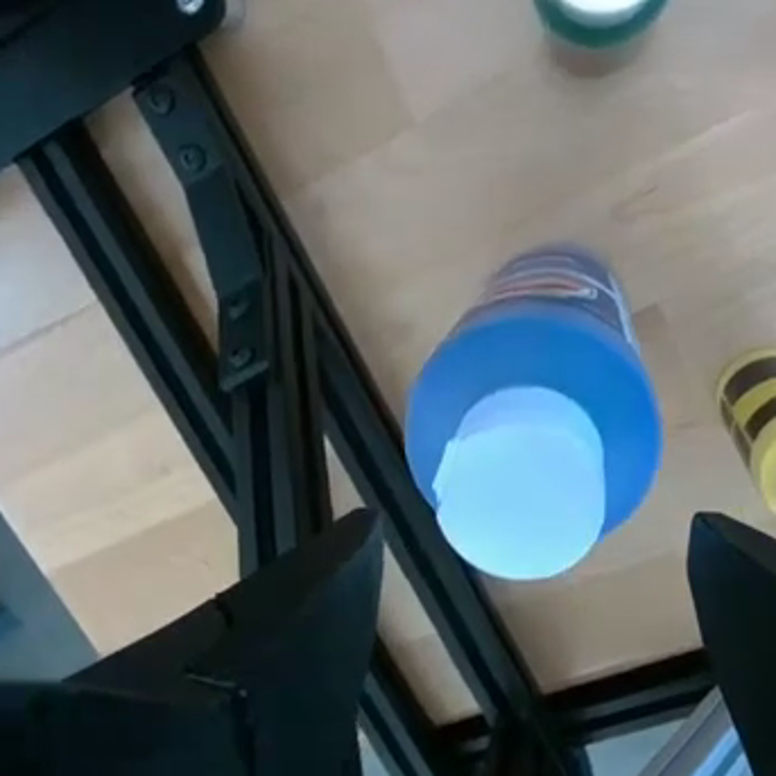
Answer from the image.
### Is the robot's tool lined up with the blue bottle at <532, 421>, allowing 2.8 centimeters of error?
yes

